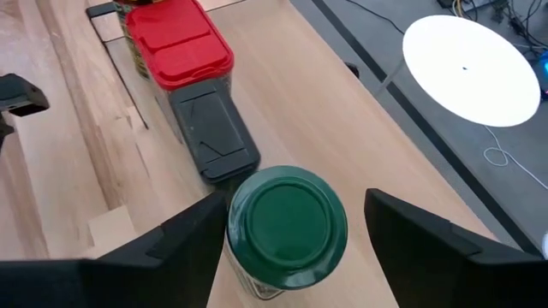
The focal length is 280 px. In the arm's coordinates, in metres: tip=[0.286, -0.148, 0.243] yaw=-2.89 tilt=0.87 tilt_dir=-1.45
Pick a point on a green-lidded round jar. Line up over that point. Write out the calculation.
Green-lidded round jar: pixel (287, 224)
Where the gripper would land: (298, 201)
Offset right in the image ≈ -0.006 m
Offset up in the image ≈ -0.010 m
Image right, in the arm's axes = (cos(yaw), sin(yaw)) = (cos(-2.89), sin(-2.89)) = (-0.969, -0.249)
Image up, in the arm's axes = (-sin(yaw), cos(yaw)) = (0.249, -0.969)
Move = offset right × image right + offset up × image up = -0.006 × (-0.969, -0.249) + (-0.010) × (0.249, -0.969) = (0.003, 0.011) m
New position = tip + move = (0.286, -0.148) + (0.003, 0.011) = (0.289, -0.137) m
Distance to move = √(0.003² + 0.011²) = 0.011 m
Lined up to begin with (within 0.02 m)? 0.011 < 0.02, so yes
